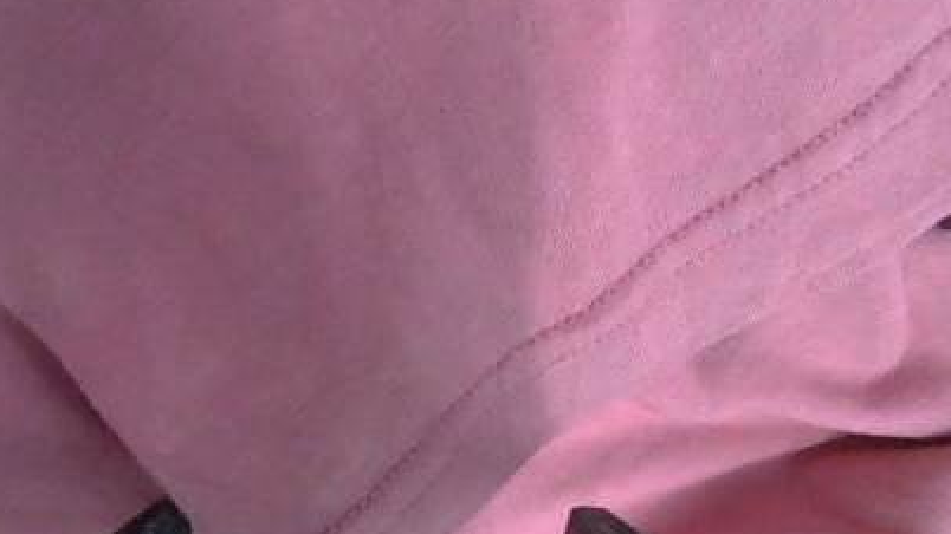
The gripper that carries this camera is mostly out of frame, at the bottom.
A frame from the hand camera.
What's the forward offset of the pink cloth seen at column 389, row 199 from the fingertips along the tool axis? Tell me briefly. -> 2.1 cm.
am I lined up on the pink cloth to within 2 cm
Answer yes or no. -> no
